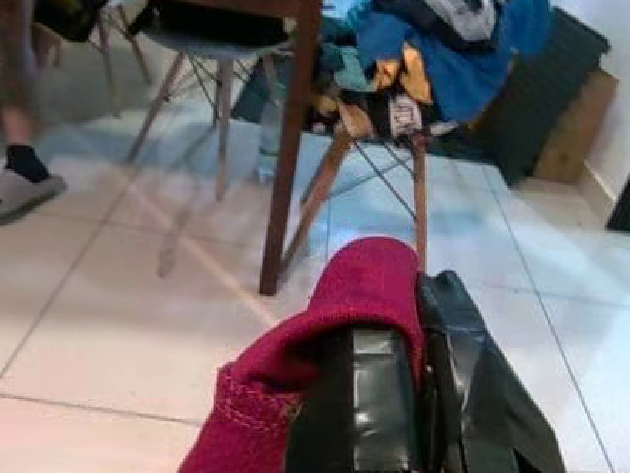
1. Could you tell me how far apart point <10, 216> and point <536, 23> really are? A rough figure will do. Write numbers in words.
Four feet
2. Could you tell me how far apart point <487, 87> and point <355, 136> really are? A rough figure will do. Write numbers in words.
One foot
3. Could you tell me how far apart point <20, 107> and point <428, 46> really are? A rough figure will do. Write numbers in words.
Three feet
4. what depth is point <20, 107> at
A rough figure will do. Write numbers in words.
Five feet
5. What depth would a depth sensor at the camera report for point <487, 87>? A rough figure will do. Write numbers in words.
Four feet
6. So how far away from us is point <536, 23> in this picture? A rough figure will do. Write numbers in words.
Four feet
